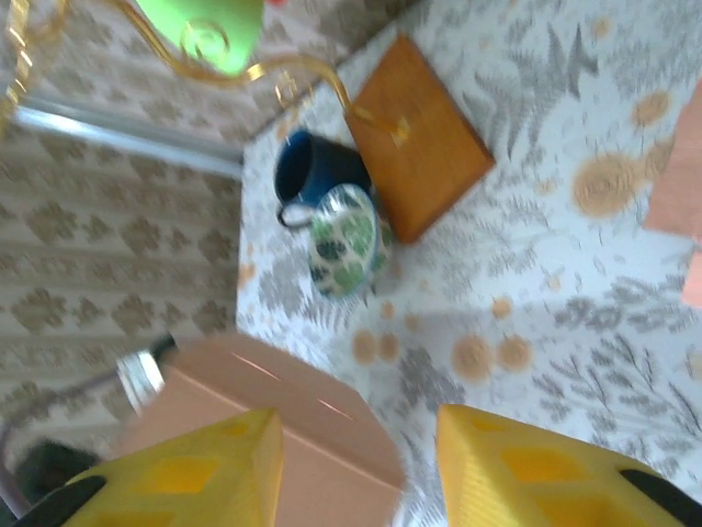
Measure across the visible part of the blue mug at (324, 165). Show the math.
True span ≈ 10.4 cm
Endpoints: (276, 193), (352, 150)
Apparent span = √((352 - 276)² + (193 - 150)²) = 87 px
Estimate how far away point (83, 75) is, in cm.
63.2
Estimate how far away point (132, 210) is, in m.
0.77
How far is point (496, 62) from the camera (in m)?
0.39
